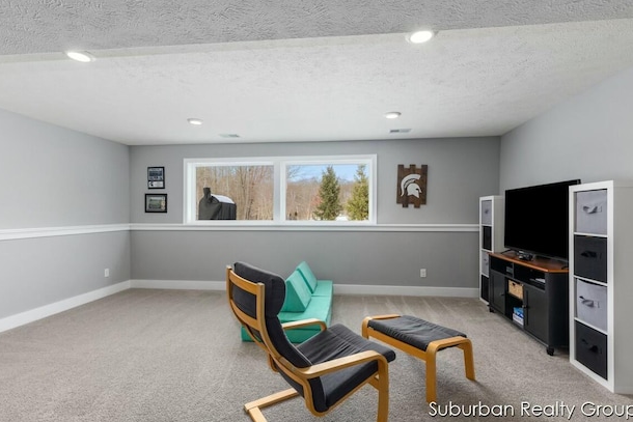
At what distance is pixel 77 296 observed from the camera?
411 centimetres

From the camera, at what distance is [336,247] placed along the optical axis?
468 centimetres

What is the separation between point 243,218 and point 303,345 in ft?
10.6

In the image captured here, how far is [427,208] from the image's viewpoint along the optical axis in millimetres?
4577

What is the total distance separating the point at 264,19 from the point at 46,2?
0.87m

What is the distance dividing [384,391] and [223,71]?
2422 mm

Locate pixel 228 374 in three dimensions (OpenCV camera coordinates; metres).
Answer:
(-0.66, 1.24, 2.38)

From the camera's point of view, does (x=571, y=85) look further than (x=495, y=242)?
No

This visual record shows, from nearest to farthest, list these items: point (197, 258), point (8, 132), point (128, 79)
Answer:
point (128, 79) → point (8, 132) → point (197, 258)

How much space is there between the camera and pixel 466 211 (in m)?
4.49

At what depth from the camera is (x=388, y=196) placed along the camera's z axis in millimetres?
4640

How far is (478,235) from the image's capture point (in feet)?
14.7

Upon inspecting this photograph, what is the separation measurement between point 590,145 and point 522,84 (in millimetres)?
829

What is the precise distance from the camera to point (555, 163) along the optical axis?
3.18 m

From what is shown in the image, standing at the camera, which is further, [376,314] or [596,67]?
[376,314]

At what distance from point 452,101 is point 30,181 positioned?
463cm

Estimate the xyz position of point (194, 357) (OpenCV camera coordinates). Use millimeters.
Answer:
(-1031, 1239, 2676)

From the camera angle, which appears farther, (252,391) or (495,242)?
(495,242)

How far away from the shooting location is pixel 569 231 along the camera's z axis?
2.53m

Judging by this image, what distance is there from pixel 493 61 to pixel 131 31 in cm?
227

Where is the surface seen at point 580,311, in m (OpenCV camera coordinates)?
(2.01, 0.77, 2.37)

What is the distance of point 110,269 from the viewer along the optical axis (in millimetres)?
4679

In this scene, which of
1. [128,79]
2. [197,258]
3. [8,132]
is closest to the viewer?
[128,79]
